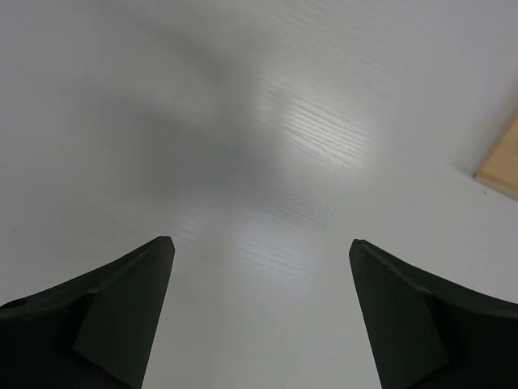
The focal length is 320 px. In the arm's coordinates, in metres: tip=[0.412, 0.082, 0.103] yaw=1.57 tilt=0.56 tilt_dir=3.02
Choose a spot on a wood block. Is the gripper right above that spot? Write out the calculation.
Wood block: at (497, 172)
Where the gripper would land: (249, 181)
Offset right in the image ≈ 0.219 m
Offset up in the image ≈ 0.005 m
Image right, in the arm's axes = (cos(yaw), sin(yaw)) = (cos(1.57), sin(1.57)) = (0.001, 1.000)
Image up, in the arm's axes = (-sin(yaw), cos(yaw)) = (-1.000, 0.001)
Move = offset right · image right + offset up · image up = 0.219 · (0.001, 1.000) + 0.005 · (-1.000, 0.001) = (-0.005, 0.219) m
New position = tip + move = (0.412, 0.082) + (-0.005, 0.219) = (0.407, 0.301) m
Length of the move = √((-0.005)² + 0.219²) = 0.219 m
Lined up (within 0.02 m)? 0.219 ≥ 0.02, so no
